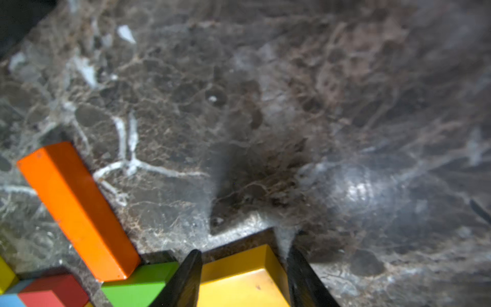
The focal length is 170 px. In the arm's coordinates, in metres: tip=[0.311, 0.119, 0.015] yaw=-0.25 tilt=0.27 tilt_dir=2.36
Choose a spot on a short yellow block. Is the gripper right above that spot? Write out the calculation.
Short yellow block: at (239, 281)
Going straight down, the gripper lands at: (244, 254)
Error right in the picture ≈ -0.001 m
Error up in the picture ≈ -0.008 m
Picture right, in the arm's axes = (cos(yaw), sin(yaw)) = (cos(-0.25), sin(-0.25)) = (0.969, -0.247)
Picture up, in the arm's axes = (-sin(yaw), cos(yaw)) = (0.247, 0.969)
Move = error right × picture right + error up × picture up = -0.001 × (0.969, -0.247) + (-0.008) × (0.247, 0.969) = (-0.003, -0.008) m
New position = tip + move = (0.311, 0.119) + (-0.003, -0.008) = (0.308, 0.111) m
Distance to move = √((-0.003)² + (-0.008)²) = 0.009 m
Lined up (within 0.02 m)? 0.009 < 0.02, so yes
